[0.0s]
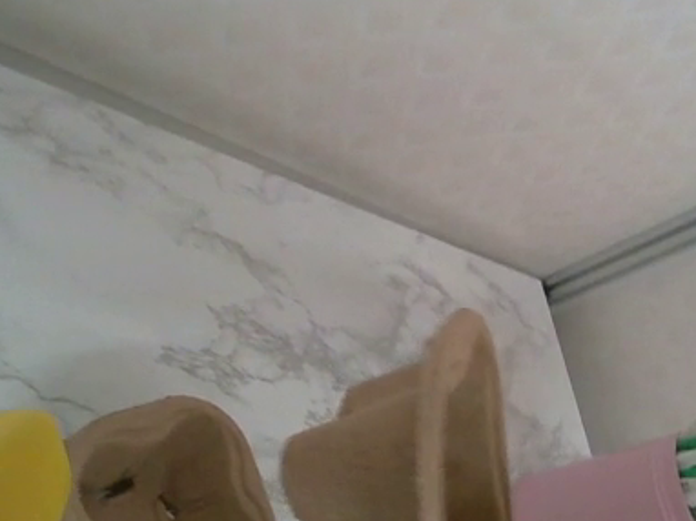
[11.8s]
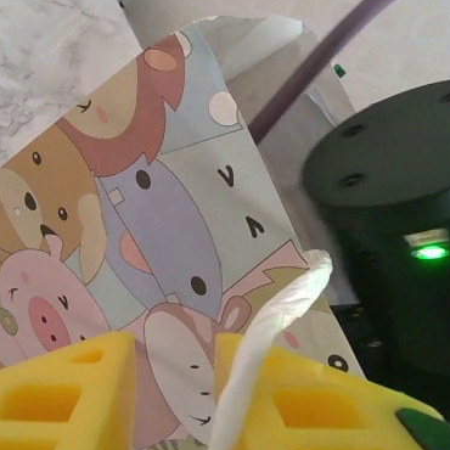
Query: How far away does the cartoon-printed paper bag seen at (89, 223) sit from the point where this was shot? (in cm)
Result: roughly 16.4 centimeters
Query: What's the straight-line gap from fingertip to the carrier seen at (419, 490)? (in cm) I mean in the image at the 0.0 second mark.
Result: roughly 5.4 centimeters
